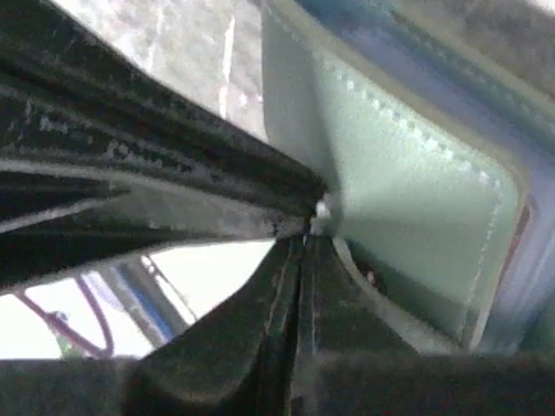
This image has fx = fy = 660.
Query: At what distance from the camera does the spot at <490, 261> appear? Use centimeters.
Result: I'd say 10.0 cm.
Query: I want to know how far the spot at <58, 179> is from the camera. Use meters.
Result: I'd say 0.119 m.
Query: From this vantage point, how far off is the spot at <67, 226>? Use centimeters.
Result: That's 13.7 cm.
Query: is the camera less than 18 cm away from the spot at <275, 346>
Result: Yes
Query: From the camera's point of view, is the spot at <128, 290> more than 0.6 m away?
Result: No
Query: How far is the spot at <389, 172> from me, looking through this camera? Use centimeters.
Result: About 10.9 cm.
